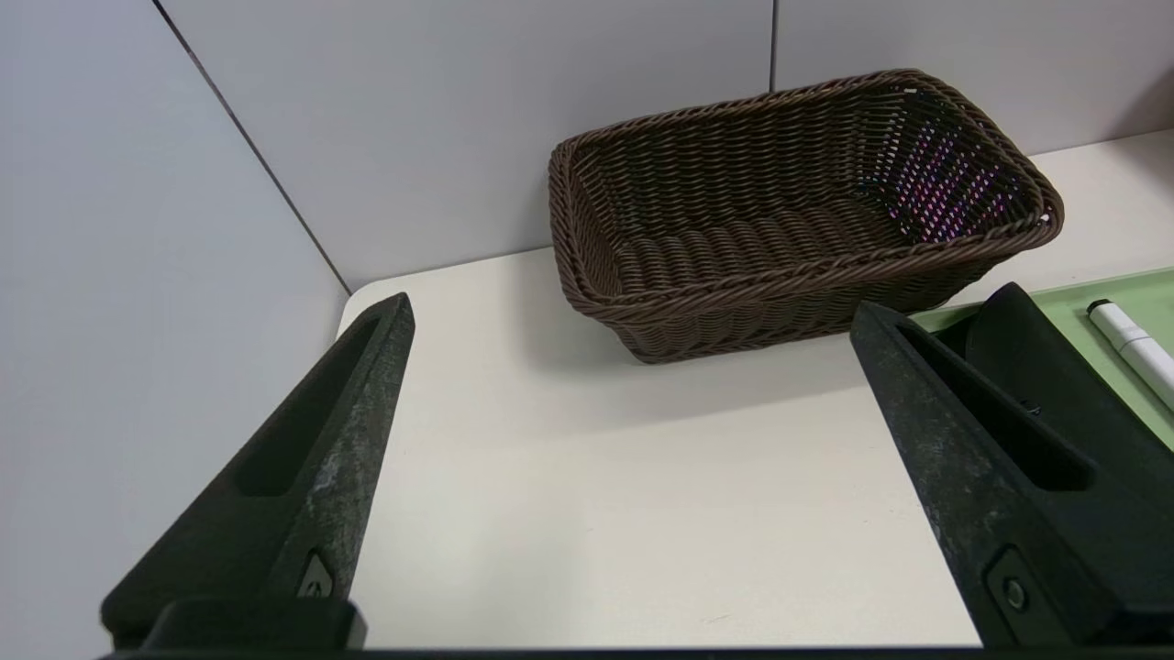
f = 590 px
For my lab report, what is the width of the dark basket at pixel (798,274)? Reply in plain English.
It's about 0.191 m across.
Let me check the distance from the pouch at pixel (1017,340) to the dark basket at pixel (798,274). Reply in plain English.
0.142 m
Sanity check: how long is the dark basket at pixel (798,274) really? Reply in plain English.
Somewhere around 0.299 m.
